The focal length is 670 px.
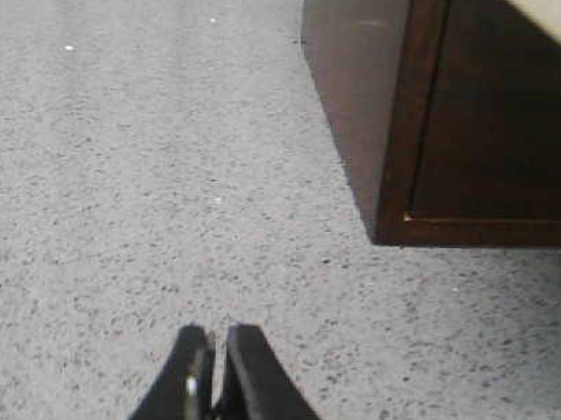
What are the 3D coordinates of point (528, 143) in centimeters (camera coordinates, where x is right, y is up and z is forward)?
(9.1, 2.5, 25.9)

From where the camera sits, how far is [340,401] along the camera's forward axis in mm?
213

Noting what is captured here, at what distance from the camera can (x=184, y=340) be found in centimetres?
10.5

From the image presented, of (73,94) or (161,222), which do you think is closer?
(161,222)

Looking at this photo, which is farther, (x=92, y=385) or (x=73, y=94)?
(x=73, y=94)

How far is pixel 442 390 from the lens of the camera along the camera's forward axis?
0.724ft

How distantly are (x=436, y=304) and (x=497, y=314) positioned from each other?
0.02 metres

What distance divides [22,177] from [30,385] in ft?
0.43

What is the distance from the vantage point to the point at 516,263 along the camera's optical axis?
27.9cm

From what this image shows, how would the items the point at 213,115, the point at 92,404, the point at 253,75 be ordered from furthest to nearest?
the point at 253,75, the point at 213,115, the point at 92,404

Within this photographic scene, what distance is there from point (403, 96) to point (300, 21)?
1.030 ft

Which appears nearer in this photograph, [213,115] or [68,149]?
[68,149]

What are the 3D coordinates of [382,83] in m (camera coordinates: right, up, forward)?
(0.039, 0.049, 0.263)

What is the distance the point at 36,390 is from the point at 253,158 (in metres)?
0.17

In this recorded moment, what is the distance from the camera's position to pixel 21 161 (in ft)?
1.06

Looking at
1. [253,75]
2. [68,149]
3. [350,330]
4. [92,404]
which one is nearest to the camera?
[92,404]

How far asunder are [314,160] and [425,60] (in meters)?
0.11

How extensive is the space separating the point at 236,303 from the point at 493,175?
0.11 meters

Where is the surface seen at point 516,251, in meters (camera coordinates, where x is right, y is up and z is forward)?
(0.095, -0.017, 0.286)

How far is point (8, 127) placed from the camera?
35.3cm

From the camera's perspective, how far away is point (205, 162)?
0.33 m

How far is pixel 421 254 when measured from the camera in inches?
11.03

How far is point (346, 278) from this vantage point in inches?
10.38
